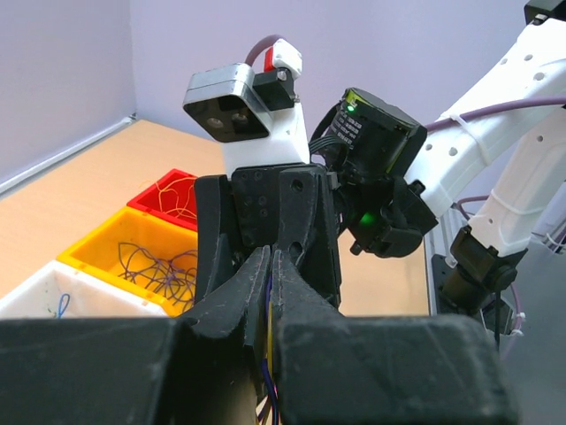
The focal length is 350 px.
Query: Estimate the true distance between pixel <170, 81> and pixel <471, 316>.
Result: Around 78.5 centimetres, point to point.
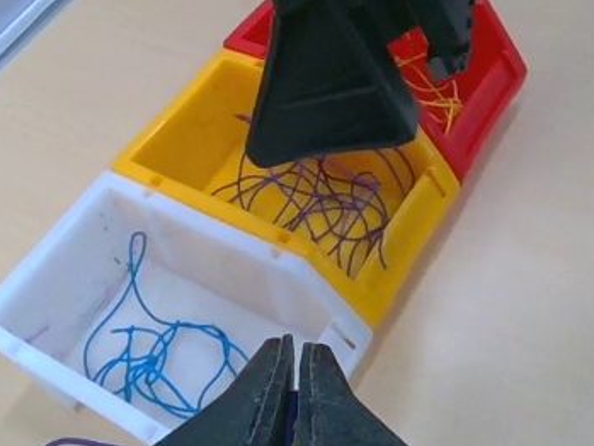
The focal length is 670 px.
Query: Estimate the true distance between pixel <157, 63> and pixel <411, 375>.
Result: Around 34.5 centimetres, point to point.
